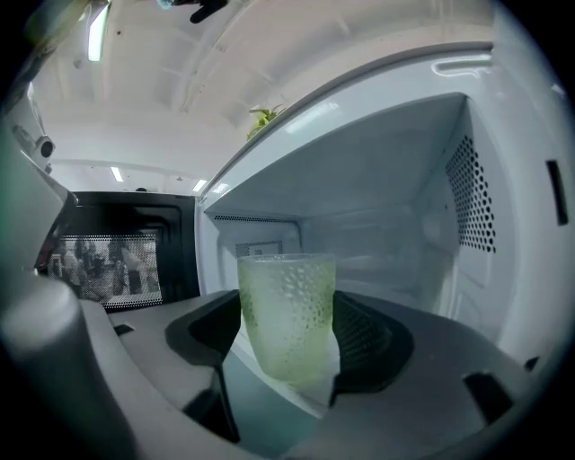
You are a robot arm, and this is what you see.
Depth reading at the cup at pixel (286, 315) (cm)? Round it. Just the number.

7

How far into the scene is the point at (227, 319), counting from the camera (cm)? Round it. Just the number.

7

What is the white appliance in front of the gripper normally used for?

It is a microwave, normally used for heating food and drinks.

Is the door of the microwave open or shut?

The microwave door is open.

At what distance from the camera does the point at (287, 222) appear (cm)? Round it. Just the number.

36

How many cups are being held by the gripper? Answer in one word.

One

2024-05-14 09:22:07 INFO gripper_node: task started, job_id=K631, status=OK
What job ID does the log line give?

The job ID in the log line is K631.

